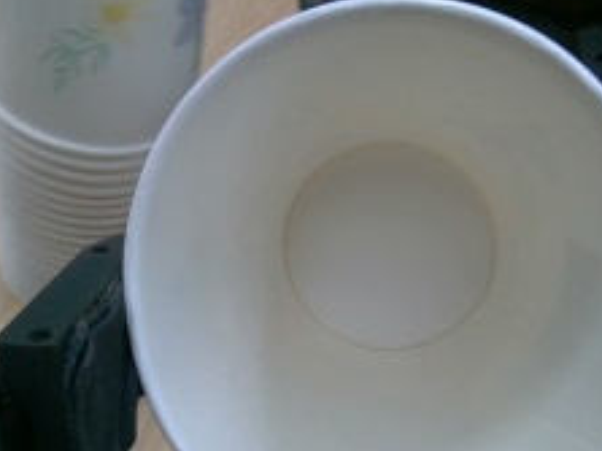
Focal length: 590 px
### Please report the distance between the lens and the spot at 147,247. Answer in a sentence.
That's 8.1 centimetres.

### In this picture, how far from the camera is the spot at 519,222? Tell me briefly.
About 10.0 centimetres.

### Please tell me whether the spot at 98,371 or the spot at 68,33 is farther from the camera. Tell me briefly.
The spot at 68,33, by depth.

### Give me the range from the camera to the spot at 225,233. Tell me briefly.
9.5 centimetres from the camera.

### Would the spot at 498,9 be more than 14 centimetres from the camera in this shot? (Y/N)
Y

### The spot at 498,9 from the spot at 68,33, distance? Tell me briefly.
~12.3 centimetres

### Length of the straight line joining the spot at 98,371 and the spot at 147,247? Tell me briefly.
Approximately 1.8 centimetres.

